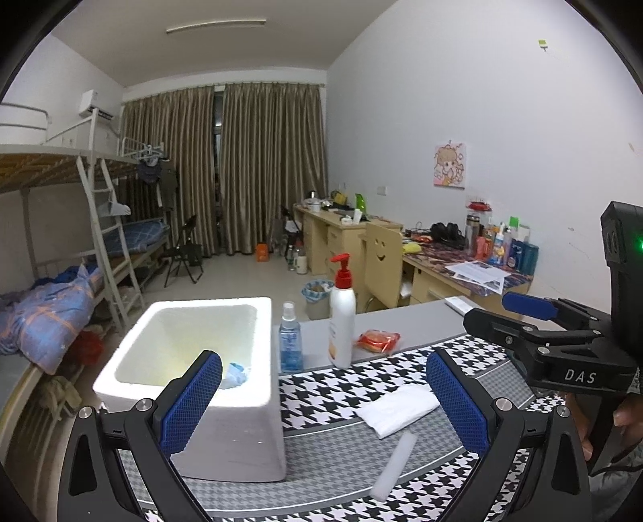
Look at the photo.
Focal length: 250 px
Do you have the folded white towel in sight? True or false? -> True.
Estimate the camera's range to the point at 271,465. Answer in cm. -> 19.3
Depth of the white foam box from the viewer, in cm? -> 16.2
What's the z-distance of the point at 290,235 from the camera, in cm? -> 319.3
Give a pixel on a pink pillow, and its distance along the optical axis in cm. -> Not found.
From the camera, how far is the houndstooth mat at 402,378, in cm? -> 39.0
